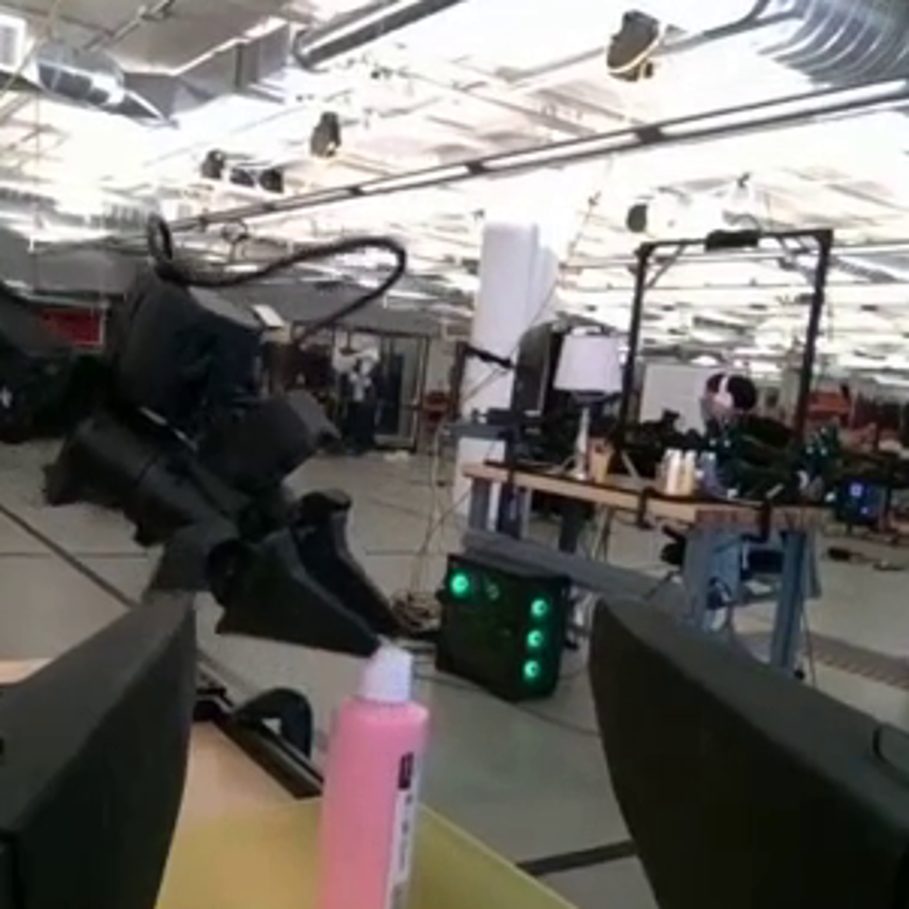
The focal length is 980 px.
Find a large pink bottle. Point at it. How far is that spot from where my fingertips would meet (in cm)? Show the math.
Where the fingertips would meet: at (408, 637), depth ≈ 10.9 cm
Large pink bottle: at (372, 768), depth ≈ 48.7 cm
Ahead = object depth - fingertip depth = 48.7 - 10.9 = 37.8 cm
Right of the fingertips ≈ 1.9 cm
Down from the fingertips ≈ 13.0 cm
Total distance = sqrt(ahead^2 + right^2 + down^2) = sqrt(37.8^2 + 1.9^2 + 13.0^2) = 40.0 cm
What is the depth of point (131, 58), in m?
5.59
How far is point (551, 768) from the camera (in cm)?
307.0
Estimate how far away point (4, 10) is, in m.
5.14
